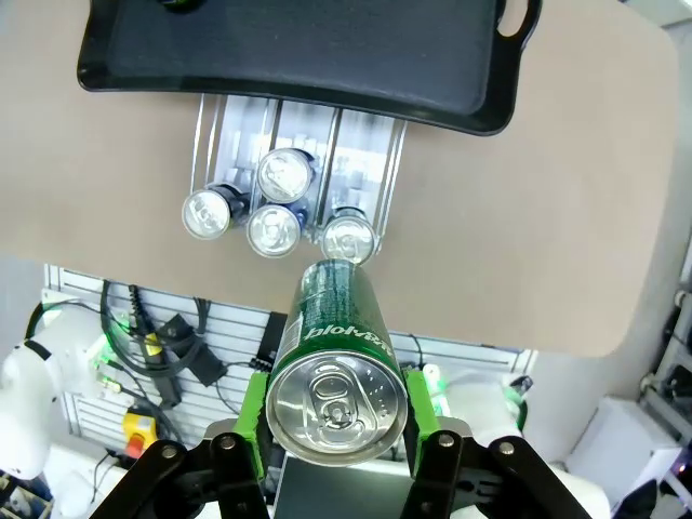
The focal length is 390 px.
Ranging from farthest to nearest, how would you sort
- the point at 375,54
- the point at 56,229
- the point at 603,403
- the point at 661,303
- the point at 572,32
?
the point at 603,403 → the point at 661,303 → the point at 56,229 → the point at 572,32 → the point at 375,54

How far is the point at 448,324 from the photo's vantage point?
55.3cm

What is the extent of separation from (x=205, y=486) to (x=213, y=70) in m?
0.420

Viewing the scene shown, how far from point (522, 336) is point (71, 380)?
0.783m

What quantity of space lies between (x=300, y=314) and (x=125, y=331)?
26.67 inches

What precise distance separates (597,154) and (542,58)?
0.162m

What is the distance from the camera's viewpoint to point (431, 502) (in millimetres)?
75

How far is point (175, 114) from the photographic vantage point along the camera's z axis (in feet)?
1.528

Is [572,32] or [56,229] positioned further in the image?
[56,229]

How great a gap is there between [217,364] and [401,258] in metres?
0.426

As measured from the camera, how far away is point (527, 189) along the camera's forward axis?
501mm

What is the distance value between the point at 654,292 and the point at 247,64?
6.447ft

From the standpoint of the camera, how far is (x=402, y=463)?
74.7cm

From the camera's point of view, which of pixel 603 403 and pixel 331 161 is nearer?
pixel 331 161

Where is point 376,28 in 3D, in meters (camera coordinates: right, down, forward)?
(0.033, -0.261, 0.373)

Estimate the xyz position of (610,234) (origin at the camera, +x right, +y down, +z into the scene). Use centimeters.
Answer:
(41.2, -5.5, 51.9)

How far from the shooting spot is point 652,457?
118.9 cm

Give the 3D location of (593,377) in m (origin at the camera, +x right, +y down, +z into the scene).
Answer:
(1.192, 0.527, 1.600)

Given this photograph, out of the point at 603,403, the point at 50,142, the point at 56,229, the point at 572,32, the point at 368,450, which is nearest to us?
the point at 368,450

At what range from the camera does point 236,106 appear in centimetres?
46.0

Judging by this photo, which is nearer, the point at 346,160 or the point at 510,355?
the point at 346,160

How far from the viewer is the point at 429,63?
383mm

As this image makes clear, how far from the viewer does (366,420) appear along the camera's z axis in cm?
11.9
